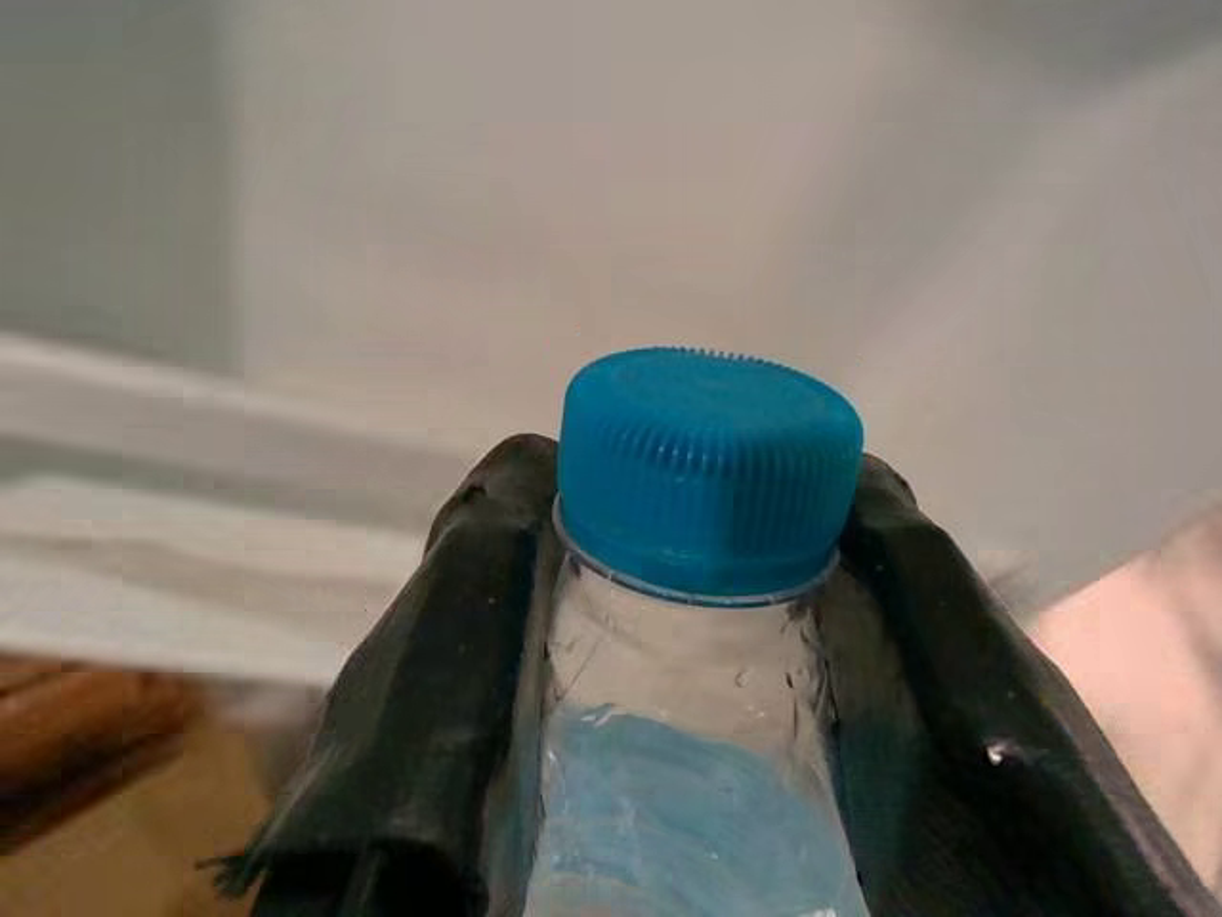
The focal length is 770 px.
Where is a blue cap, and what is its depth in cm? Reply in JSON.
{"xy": [711, 463], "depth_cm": 6.4}
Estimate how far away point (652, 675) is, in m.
0.07
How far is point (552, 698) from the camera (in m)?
0.08
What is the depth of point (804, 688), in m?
0.07
